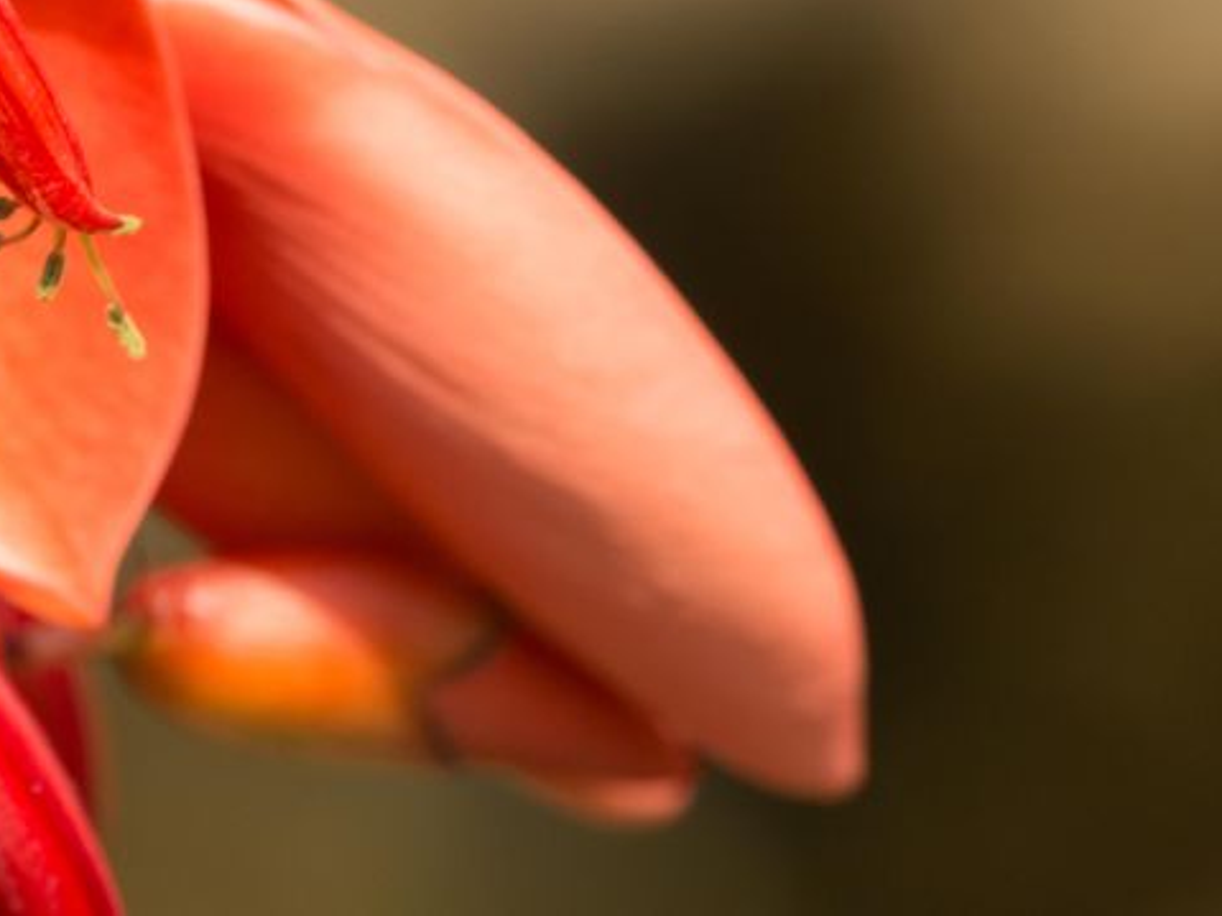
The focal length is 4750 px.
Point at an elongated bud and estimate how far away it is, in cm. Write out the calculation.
Location: (376, 669)
Opposite edges: (126, 608), (687, 761)
Span in the image = sqrt((687 - 126)^2 + (761 - 608)^2) = 581 px
True span ≈ 2.3 cm
Depth = focal length * true span / span in the image = 4750 * 2.3 / 581 = 18.8 cm
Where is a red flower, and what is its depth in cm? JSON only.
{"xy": [508, 378], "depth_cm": 17.2}
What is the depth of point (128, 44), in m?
0.163
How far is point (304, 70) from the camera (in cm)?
17.0
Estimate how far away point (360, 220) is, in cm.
17.1
